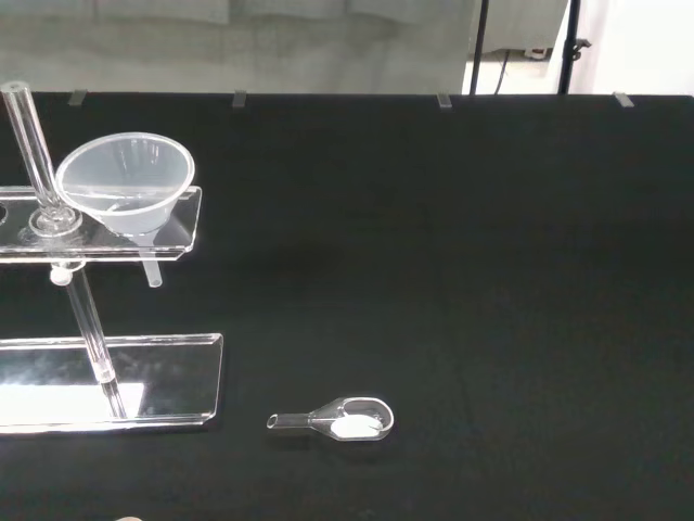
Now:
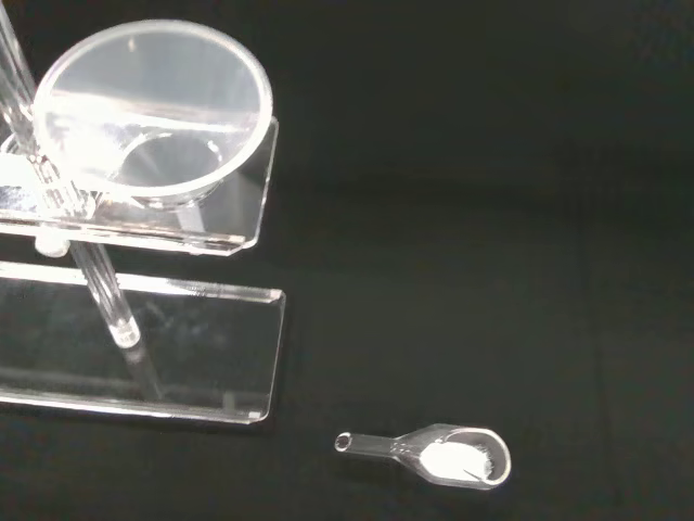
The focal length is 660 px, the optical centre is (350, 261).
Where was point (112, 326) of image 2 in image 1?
[95, 363]
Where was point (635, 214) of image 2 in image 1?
[475, 260]
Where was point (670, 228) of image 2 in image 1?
[501, 266]
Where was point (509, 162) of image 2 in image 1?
[382, 236]
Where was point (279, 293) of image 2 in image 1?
[218, 335]
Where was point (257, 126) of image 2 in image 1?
[187, 178]
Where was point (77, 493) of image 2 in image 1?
[74, 481]
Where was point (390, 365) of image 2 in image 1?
[304, 373]
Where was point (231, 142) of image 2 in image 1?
[172, 192]
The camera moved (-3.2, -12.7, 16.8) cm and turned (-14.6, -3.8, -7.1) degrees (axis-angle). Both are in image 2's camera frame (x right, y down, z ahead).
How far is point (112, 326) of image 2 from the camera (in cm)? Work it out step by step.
Same point in image 1: (95, 363)
Lens distortion: small
Without the rotation = (95, 363) rotated by (14.6, 3.8, 7.1) degrees = (144, 165)
Parallax in y = 165 − 326 = -161 px
Pixels from centre = 165 − 261 = -96 px
Depth = (focal length × move down − pixels from centre × move ahead) / parallax = (660 × (-12.7) − (-96) × 16.8) / (-161) = (-8382 − (-1612.8)) / (-161) = -6769.2 / (-161) = 42.0 cm
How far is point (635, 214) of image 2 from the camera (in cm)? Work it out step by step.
Same point in image 1: (475, 260)
Lens distortion: small
Without the rotation = (475, 260) rotated by (14.6, 3.8, 7.1) degrees = (536, 106)
Parallax in y = 106 − 214 = -108 px
Pixels from centre = 106 − 261 = -155 px
Depth = (focal length × move down − pixels from centre × move ahead) / parallax = (660 × (-12.7) − (-155) × 16.8) / (-108) = (-8382 − (-2604)) / (-108) = -5778 / (-108) = 53.5 cm
